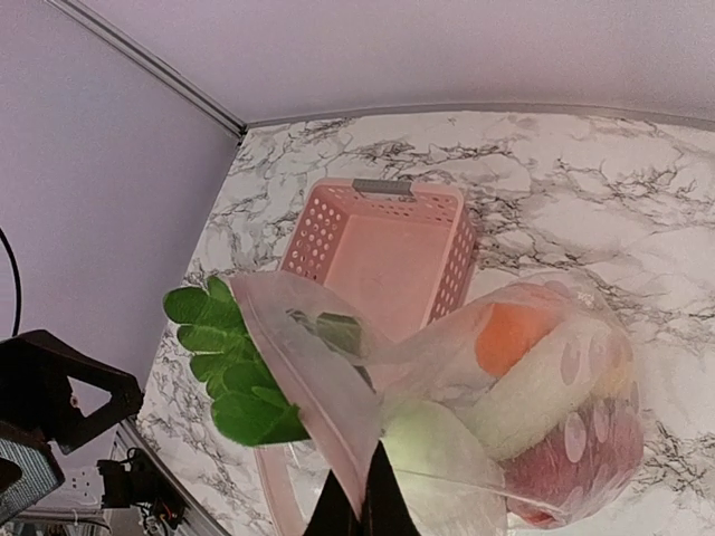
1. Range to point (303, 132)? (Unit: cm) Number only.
68.4
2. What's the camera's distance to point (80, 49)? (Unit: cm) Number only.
54.3
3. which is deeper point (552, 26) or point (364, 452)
point (552, 26)
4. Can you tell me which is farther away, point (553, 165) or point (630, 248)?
point (553, 165)
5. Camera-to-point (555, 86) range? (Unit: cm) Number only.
40.6
